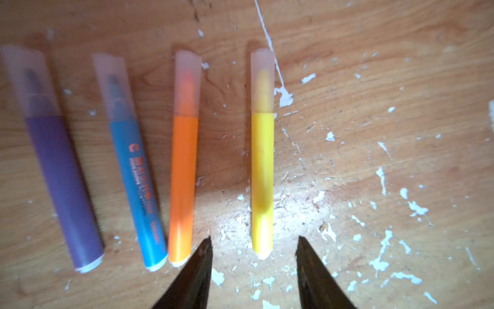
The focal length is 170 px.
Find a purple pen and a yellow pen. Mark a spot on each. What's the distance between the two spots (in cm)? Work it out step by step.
Purple pen: pixel (72, 193), depth ~ 11.2 cm
Yellow pen: pixel (261, 56), depth ~ 11.3 cm
Offset in the image plane ~ 14.8 cm
Depth offset = 11.3 - 11.2 = 0.1 cm
Distance = sqrt(offset in the image plane**2 + depth offset**2) = sqrt(14.8**2 + 0.1**2) = 14.8 cm
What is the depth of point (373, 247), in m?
0.149
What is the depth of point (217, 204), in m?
0.132
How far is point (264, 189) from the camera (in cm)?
12.1
